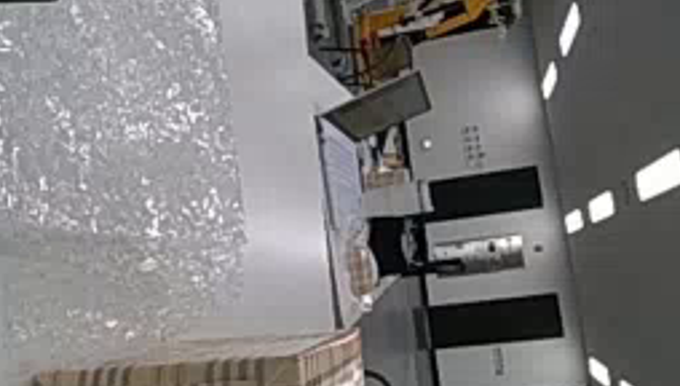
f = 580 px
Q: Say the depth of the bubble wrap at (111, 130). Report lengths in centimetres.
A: 28.7 cm.
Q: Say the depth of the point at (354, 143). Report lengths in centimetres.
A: 157.5 cm.
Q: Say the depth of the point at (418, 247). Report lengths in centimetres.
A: 175.6 cm.
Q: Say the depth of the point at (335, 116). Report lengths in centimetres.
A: 130.4 cm.
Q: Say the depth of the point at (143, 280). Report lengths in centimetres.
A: 28.7 cm.
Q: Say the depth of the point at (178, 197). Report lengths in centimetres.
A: 33.8 cm.
